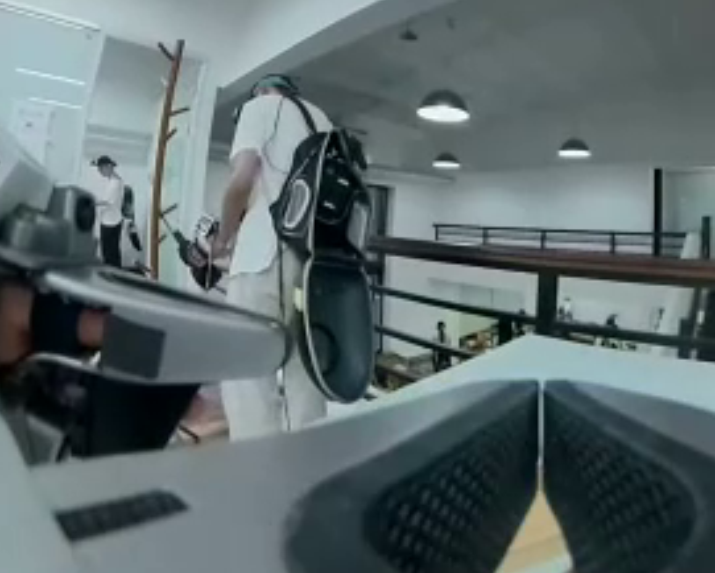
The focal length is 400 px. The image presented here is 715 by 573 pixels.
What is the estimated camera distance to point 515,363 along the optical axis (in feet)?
2.936

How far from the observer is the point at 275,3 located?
2.723m

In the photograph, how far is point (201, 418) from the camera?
7.252ft

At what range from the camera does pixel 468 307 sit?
141.8cm

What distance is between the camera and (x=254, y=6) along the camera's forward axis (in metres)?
3.094

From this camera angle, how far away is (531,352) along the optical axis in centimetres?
94.9

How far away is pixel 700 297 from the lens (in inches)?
165.52

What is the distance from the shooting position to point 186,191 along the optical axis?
3.562m

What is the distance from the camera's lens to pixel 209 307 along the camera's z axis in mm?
176
